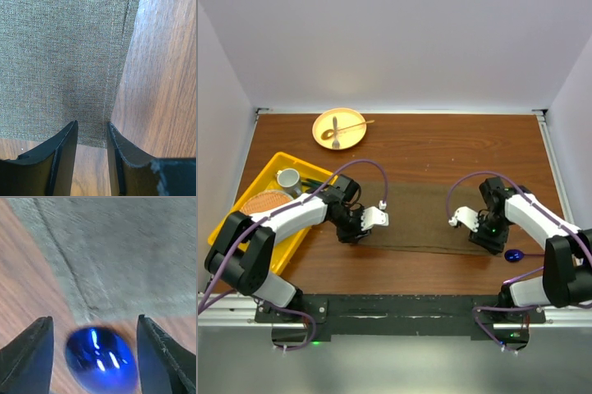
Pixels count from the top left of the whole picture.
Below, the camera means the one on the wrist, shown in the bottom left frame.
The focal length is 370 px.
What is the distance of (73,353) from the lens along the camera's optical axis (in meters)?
0.206

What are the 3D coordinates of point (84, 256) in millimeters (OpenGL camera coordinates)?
(-6, 17, -158)

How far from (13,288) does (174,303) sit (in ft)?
0.254

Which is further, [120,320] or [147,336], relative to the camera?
[120,320]

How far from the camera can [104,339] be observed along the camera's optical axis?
198 millimetres

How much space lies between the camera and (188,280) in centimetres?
16.4

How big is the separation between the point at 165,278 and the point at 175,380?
3.31 inches

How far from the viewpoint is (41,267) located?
0.165 metres

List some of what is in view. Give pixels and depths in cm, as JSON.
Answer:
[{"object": "glossy blue spoon", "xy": [103, 360], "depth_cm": 20.1}]

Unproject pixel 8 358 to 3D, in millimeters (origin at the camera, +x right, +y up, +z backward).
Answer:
(-24, -16, -98)

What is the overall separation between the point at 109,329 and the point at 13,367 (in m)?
0.108

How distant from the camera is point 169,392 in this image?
0.086 m

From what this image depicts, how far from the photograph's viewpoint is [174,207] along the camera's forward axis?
0.444 feet

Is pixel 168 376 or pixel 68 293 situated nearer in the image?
pixel 168 376

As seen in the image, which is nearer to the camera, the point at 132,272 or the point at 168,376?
the point at 168,376

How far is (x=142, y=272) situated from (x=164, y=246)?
0.018m

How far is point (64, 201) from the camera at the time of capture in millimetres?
137

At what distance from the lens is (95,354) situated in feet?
0.658
